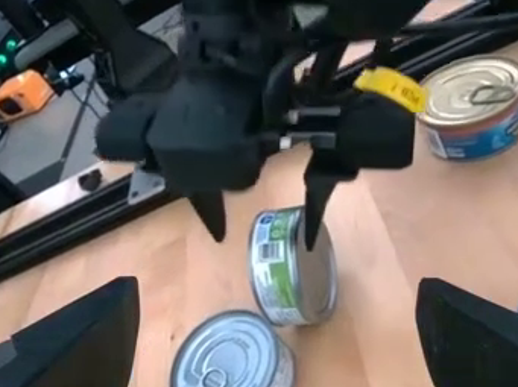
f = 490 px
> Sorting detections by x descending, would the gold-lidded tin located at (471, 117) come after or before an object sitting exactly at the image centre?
before
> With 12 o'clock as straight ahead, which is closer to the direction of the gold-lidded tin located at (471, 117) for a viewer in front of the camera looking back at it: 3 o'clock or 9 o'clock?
9 o'clock
